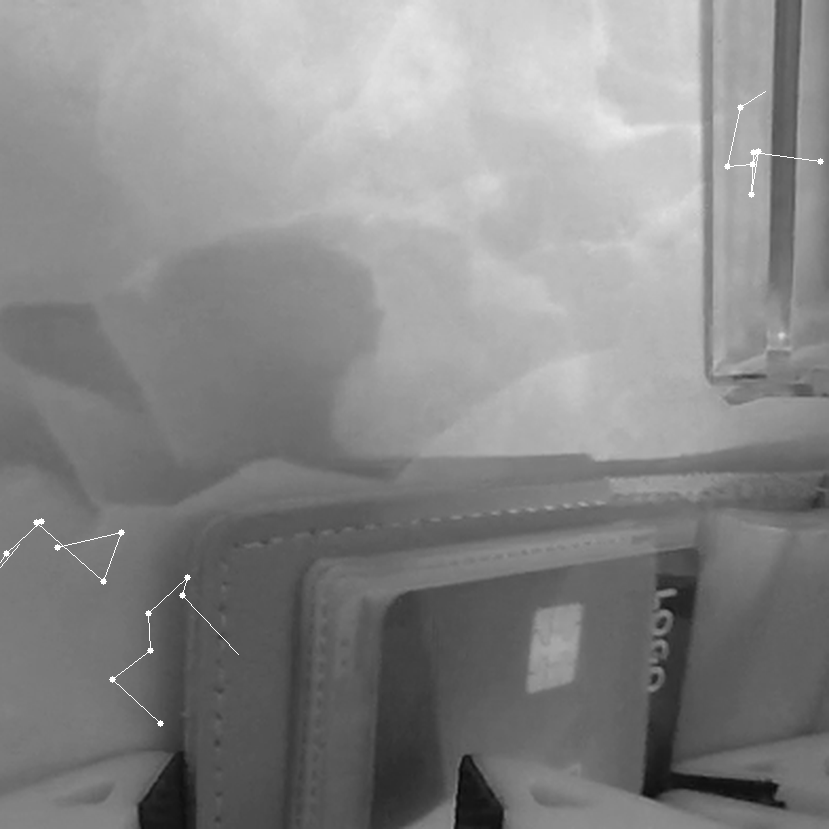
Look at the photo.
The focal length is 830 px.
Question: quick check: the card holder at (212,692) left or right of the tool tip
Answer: It's left for the card holder at (212,692).

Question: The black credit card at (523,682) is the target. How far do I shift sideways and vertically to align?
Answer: Move 0.024 m right and 0.006 m up to align with the black credit card at (523,682).

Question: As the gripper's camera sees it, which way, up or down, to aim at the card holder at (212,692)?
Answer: Move the hand up.

